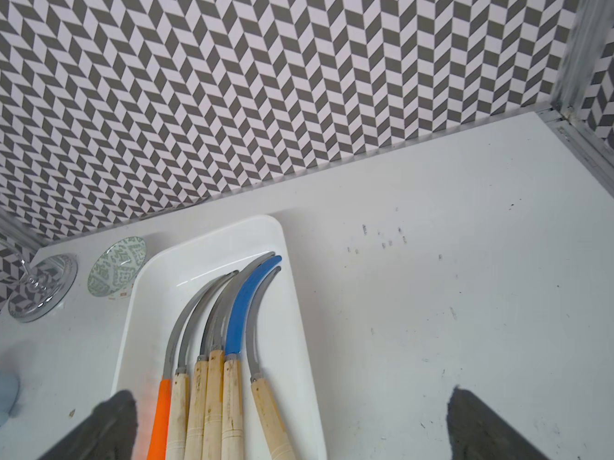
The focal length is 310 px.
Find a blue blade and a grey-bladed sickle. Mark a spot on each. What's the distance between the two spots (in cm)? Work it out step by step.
Blue blade: pixel (245, 294), depth ≈ 47.5 cm
Grey-bladed sickle: pixel (269, 277), depth ≈ 48.4 cm
Offset in the image plane ≈ 4.4 cm
Depth offset = 48.4 − 47.5 = 0.9 cm
Total distance = √(offset in the image plane² + depth offset²) = √(4.4² + 0.9²) = 4.5 cm
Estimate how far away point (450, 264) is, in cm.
40.3
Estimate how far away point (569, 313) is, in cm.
32.9
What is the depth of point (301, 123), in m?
0.572
